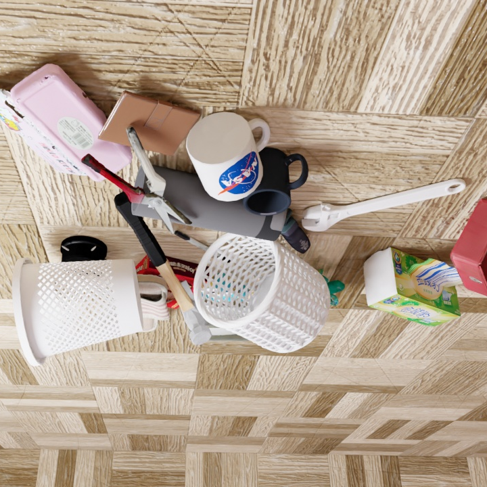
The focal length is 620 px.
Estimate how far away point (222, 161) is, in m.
0.835
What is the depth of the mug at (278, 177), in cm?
93.3
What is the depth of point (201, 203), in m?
0.949
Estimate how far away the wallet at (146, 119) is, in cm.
85.3
